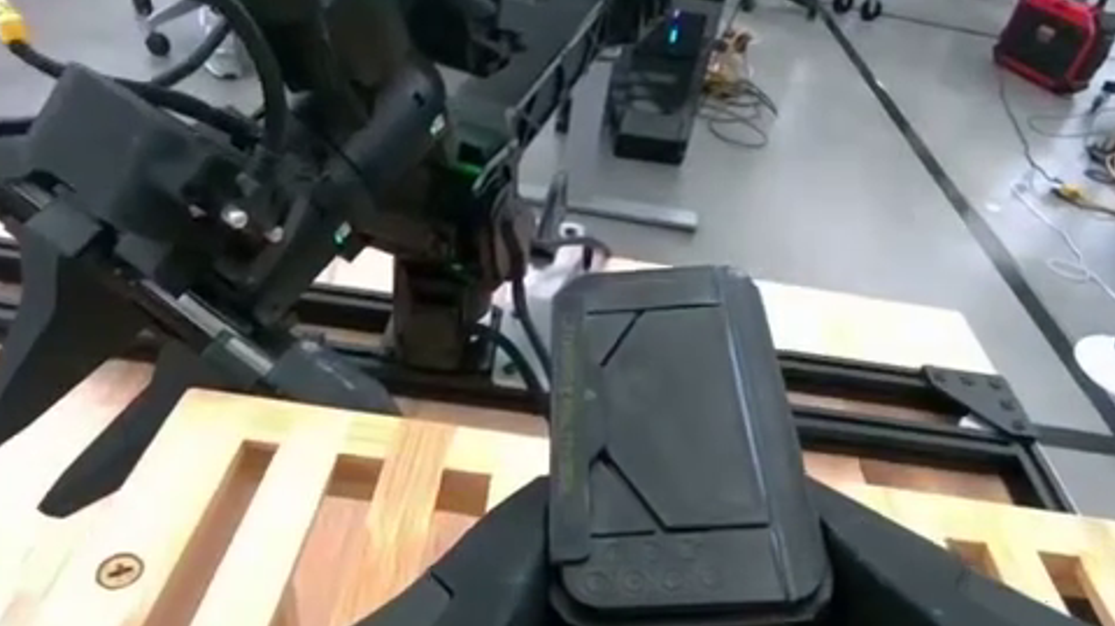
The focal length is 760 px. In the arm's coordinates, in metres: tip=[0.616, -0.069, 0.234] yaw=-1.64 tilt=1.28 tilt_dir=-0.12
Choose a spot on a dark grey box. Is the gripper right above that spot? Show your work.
Dark grey box: pixel (687, 466)
Spot straight below the gripper: (668, 512)
Error right in the image: about -0.003 m
Error up in the image: about -0.011 m (measured in the arm's xy plane; from this camera angle, the point appears above the landing spot)
Image right, in the arm's axes = (cos(yaw), sin(yaw)) = (cos(-1.64), sin(-1.64)) = (-0.069, -0.998)
Image up, in the arm's axes = (-sin(yaw), cos(yaw)) = (0.998, -0.069)
Move = error right * image right + error up * image up = -0.003 * (-0.069, -0.998) + (-0.011) * (0.998, -0.069) = (-0.011, 0.004) m
Goal = tip + move = (0.616, -0.069) + (-0.011, 0.004) = (0.605, -0.065) m
Length of the move = sqrt((-0.011)^2 + 0.004^2) = 0.012 m
Lined up (within 0.02 m)? 0.012 < 0.02, so yes
